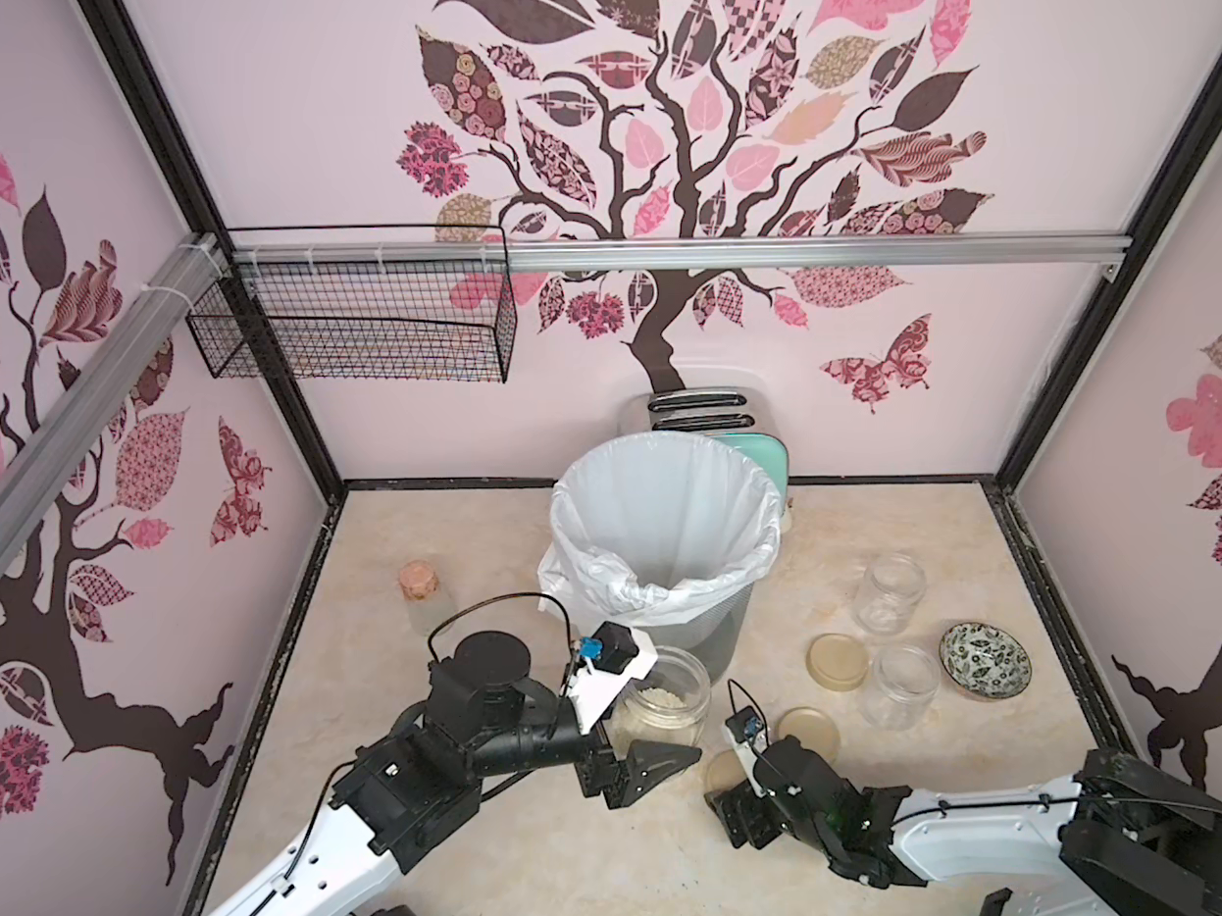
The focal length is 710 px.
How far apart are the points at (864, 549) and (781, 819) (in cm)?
52.7
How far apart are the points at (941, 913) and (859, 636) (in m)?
0.369
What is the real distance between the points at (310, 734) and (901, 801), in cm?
74.4
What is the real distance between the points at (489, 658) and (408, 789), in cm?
10.7
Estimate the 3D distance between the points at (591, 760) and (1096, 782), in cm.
36.7
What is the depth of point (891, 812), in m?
0.649
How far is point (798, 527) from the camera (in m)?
1.170
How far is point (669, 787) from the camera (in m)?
0.900
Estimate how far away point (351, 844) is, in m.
0.480
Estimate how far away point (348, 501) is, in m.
1.210
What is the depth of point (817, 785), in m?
0.675
